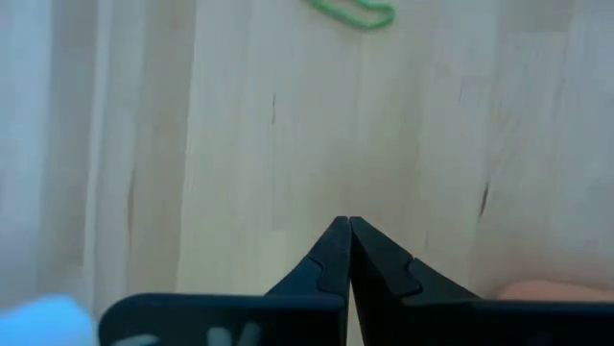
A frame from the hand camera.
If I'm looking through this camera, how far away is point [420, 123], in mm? ~232 mm
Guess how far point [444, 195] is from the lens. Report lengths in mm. ~230 mm
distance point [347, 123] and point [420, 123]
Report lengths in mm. ~54 mm
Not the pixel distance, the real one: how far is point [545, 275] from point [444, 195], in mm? ~90 mm
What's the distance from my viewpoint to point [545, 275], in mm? ~220 mm
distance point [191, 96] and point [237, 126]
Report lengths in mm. ~49 mm
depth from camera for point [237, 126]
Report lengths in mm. ~255 mm
